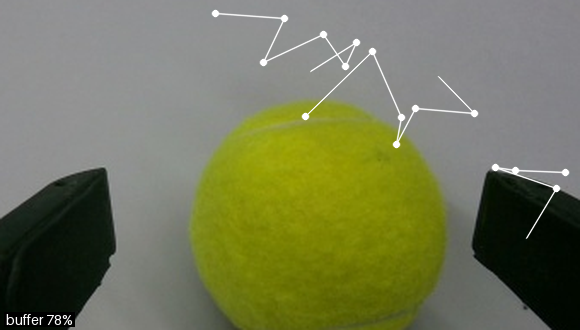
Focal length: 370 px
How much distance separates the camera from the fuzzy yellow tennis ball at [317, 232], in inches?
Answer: 2.8
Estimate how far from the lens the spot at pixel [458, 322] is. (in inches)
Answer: 4.9
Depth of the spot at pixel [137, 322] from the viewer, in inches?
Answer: 4.7
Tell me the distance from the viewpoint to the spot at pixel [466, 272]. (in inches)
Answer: 5.2
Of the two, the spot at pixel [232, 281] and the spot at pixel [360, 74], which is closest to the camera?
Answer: spot at pixel [232, 281]
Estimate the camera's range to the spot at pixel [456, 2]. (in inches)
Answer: 7.6
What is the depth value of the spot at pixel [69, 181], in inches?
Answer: 3.0
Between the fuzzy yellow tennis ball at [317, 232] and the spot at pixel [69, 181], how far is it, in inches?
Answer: 2.1
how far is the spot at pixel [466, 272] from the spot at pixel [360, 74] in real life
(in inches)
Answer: 3.6
